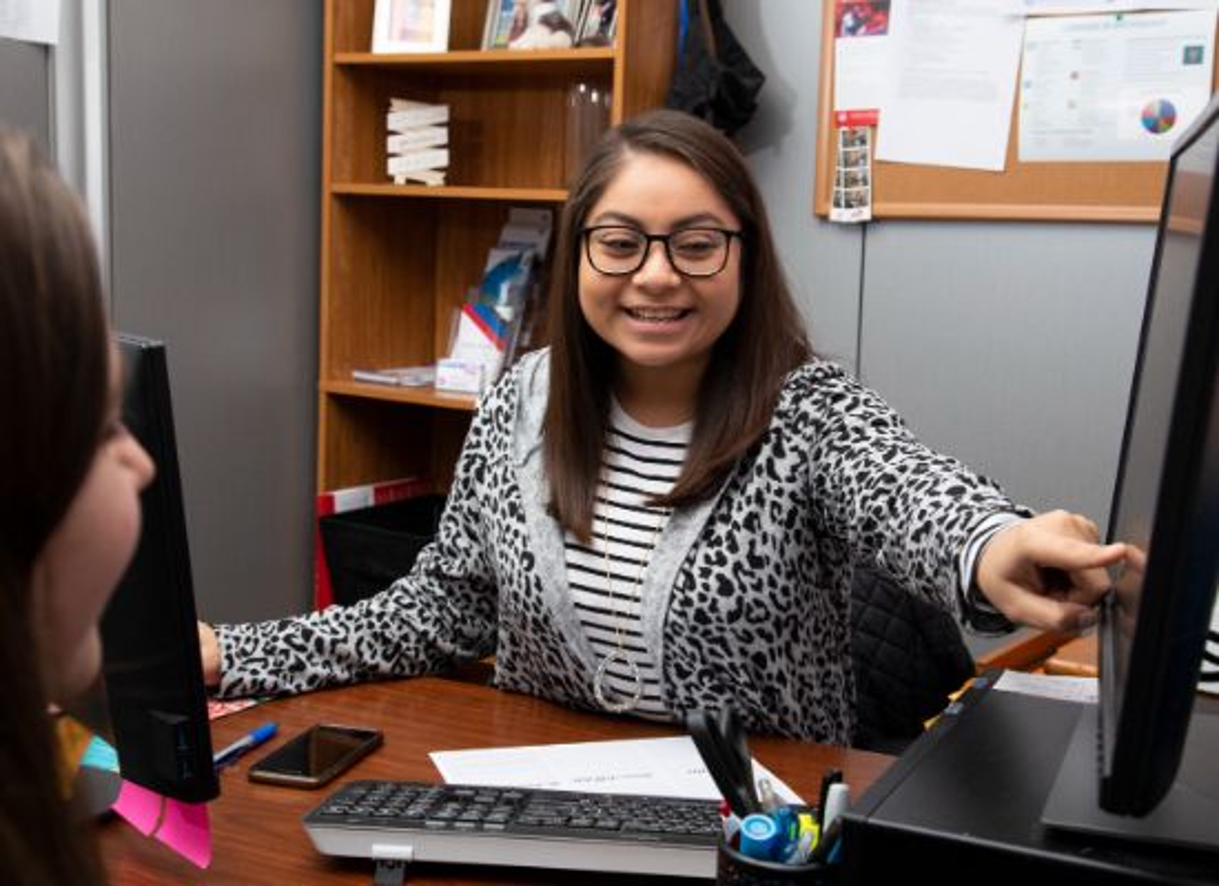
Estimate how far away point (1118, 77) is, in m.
2.504
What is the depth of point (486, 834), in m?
1.034
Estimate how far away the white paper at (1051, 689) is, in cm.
125.6
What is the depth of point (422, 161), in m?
3.059
